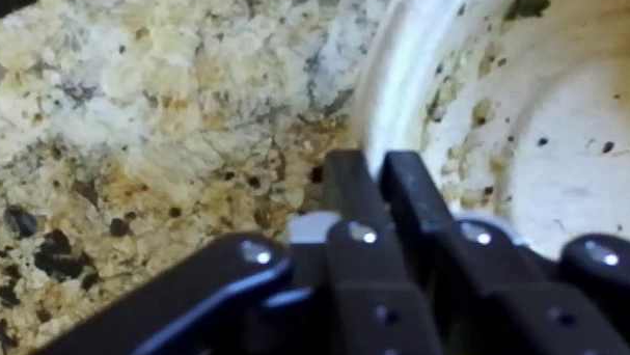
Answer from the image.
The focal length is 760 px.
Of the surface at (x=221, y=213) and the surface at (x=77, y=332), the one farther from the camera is the surface at (x=221, y=213).
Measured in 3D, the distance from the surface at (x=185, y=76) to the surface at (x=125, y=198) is 4.9 centimetres.
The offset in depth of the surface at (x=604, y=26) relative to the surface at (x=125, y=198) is -4.4 centimetres.
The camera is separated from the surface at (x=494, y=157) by 23.3 centimetres.
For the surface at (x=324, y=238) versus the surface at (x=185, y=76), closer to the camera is the surface at (x=324, y=238).
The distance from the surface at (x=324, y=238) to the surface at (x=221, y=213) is 14.1 centimetres.
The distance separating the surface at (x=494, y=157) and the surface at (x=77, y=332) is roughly 16.1 centimetres.
